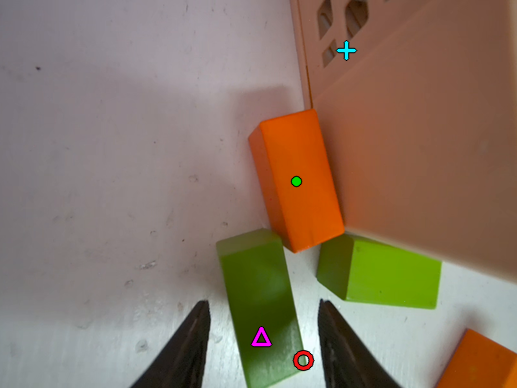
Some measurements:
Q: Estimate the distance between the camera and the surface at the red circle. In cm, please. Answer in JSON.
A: {"estimate_cm": 10.4}
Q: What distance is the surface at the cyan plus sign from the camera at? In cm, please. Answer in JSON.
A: {"estimate_cm": 9.3}
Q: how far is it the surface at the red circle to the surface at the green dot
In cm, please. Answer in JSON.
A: {"estimate_cm": 8.0}
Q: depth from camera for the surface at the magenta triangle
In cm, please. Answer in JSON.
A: {"estimate_cm": 10.0}
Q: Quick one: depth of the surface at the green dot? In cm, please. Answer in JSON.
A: {"estimate_cm": 10.1}
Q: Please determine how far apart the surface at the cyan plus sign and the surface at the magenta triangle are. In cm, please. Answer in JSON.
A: {"estimate_cm": 12.4}
